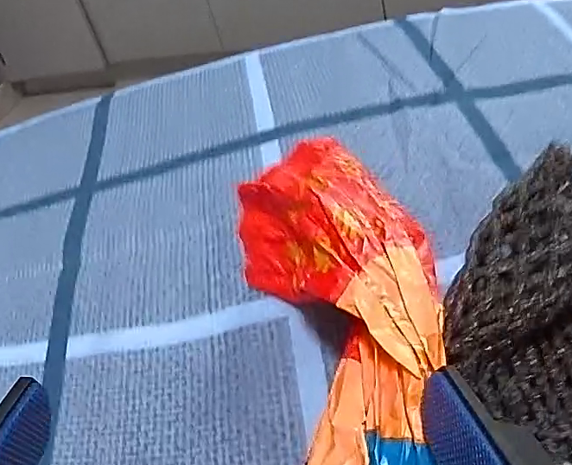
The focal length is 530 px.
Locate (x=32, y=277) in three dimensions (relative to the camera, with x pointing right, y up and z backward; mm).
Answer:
(-128, -23, -248)

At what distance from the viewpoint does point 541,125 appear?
0.24m

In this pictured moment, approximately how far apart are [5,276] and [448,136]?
237 mm

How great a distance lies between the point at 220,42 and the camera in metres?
1.33

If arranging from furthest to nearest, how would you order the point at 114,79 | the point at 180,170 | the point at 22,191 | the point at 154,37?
the point at 114,79, the point at 154,37, the point at 22,191, the point at 180,170

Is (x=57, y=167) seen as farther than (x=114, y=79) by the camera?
No

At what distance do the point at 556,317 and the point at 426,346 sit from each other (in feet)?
0.18

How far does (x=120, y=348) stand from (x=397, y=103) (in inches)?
7.28

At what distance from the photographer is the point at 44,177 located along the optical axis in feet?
1.01

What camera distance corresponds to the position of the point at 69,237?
26.3 cm

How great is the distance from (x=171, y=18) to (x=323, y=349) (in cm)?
131.0

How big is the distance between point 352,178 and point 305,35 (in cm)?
116.4

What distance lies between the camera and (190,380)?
0.19 metres

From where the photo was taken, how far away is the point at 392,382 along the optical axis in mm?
125

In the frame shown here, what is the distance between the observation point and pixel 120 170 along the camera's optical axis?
29.4 centimetres

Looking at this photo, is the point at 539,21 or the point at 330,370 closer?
the point at 330,370

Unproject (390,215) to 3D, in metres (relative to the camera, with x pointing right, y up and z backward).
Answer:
(0.032, 0.005, -0.162)

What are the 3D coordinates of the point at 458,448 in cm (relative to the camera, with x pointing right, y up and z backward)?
(3.4, -4.1, -9.4)

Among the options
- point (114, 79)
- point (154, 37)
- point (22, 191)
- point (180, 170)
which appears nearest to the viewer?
point (180, 170)

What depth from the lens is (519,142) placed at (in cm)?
23.8

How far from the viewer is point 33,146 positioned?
0.34 metres

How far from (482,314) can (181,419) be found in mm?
108

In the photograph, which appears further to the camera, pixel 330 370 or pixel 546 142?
pixel 546 142
